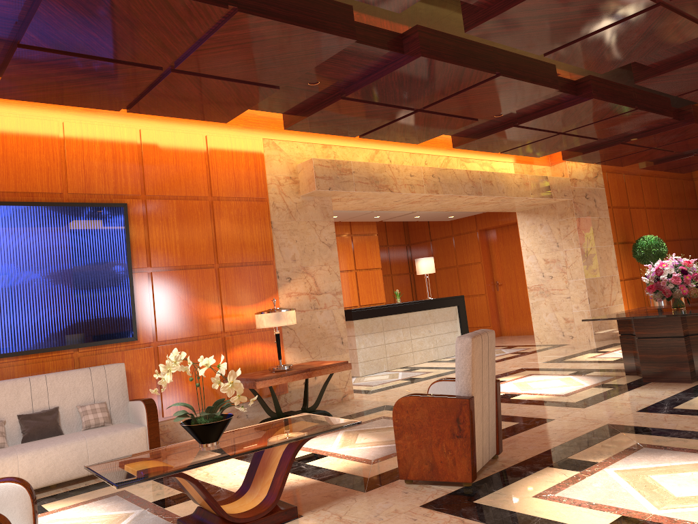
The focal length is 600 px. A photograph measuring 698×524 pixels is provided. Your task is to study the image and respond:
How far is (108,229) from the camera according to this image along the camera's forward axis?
6.27 m

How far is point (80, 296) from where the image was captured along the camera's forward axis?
6.00 metres

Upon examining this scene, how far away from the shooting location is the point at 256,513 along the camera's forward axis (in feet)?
11.8

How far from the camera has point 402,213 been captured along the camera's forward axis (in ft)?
40.7

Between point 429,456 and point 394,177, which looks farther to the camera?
point 394,177

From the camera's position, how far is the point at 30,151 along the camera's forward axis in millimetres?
5967

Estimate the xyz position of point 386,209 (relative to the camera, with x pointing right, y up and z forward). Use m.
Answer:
(0.62, 0.47, 10.16)

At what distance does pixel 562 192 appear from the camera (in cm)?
1148

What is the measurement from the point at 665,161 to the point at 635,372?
629cm

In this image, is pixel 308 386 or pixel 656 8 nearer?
pixel 656 8

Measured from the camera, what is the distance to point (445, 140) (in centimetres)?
1006

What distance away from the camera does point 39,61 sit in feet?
14.6

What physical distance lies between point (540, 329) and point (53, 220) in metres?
9.50

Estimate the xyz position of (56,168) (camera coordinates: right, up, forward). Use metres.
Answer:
(-2.95, 0.70, 6.10)

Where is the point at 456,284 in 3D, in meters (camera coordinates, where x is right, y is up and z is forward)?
(2.78, -1.22, 15.65)

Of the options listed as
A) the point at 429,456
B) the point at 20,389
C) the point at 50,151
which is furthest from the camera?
the point at 50,151

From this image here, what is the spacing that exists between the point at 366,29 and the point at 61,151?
3386 millimetres

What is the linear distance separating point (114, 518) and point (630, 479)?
3372mm

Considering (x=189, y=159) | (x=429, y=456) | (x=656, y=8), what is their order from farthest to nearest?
(x=189, y=159) > (x=656, y=8) > (x=429, y=456)

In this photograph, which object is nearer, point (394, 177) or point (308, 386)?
point (308, 386)

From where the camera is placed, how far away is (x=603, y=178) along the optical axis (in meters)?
13.2

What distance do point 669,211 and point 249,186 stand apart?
12.0 m

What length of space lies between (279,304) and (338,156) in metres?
2.33
